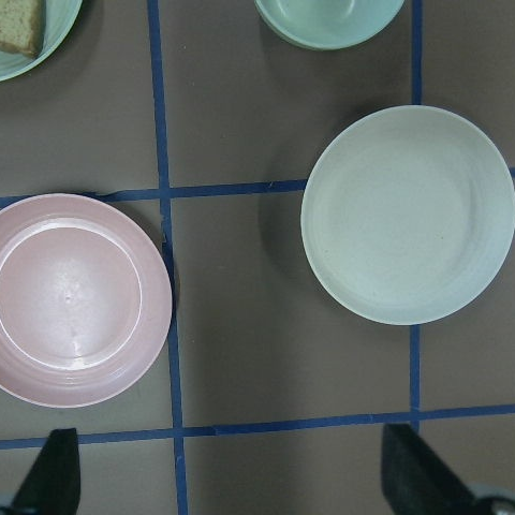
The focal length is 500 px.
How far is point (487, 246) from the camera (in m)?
0.472
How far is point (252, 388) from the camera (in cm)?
50.5
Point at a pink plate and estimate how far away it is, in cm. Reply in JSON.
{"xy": [62, 299], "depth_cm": 48.9}
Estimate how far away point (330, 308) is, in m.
0.496
